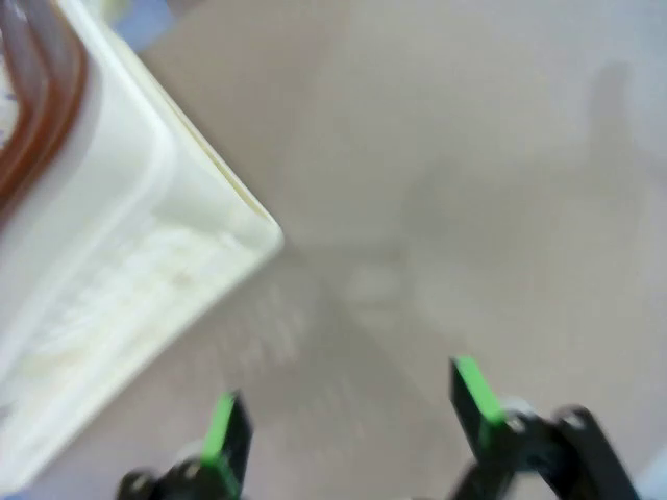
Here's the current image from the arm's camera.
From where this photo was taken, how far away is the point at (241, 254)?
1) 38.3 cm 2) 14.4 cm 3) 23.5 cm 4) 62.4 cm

3)

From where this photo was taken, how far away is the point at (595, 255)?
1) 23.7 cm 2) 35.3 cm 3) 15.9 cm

1)

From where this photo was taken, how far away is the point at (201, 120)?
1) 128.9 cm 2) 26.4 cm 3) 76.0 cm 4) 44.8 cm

2)

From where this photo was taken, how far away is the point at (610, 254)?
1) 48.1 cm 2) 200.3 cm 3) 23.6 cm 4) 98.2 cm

3)

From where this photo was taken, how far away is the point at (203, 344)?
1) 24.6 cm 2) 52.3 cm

1)

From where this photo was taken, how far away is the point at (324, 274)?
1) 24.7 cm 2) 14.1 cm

1)

